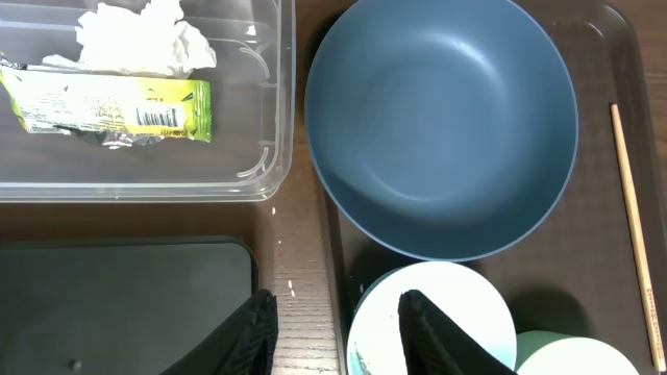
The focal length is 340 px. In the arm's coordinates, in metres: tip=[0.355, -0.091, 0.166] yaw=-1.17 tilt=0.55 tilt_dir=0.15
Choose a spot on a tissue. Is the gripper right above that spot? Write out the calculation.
Tissue: at (144, 45)
Spot straight below the gripper: (301, 248)
Error right in the image ~ -0.109 m
Error up in the image ~ 0.137 m
Image right, in the arm's axes = (cos(yaw), sin(yaw)) = (cos(-1.17), sin(-1.17)) = (0.390, -0.921)
Image up, in the arm's axes = (-sin(yaw), cos(yaw)) = (0.921, 0.390)
Move = error right * image right + error up * image up = -0.109 * (0.390, -0.921) + 0.137 * (0.921, 0.390) = (0.084, 0.154) m
Goal = tip + move = (0.355, -0.091) + (0.084, 0.154) = (0.439, 0.063) m
Length of the move = sqrt(0.084**2 + 0.154**2) = 0.175 m
Lined up (within 0.02 m)? 0.175 >= 0.02, so no
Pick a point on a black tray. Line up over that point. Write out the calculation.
Black tray: at (564, 276)
Spot straight below the gripper: (301, 248)
Error right in the image ~ 0.231 m
Error up in the image ~ -0.026 m
Image right, in the arm's axes = (cos(yaw), sin(yaw)) = (cos(-1.17), sin(-1.17)) = (0.390, -0.921)
Image up, in the arm's axes = (-sin(yaw), cos(yaw)) = (0.921, 0.390)
Move = error right * image right + error up * image up = 0.231 * (0.390, -0.921) + (-0.026) * (0.921, 0.390) = (0.066, -0.223) m
Goal = tip + move = (0.355, -0.091) + (0.066, -0.223) = (0.421, -0.314) m
Length of the move = sqrt(0.066**2 + (-0.223)**2) = 0.233 m
Lined up to begin with (within 0.02 m)? 0.233 >= 0.02, so no
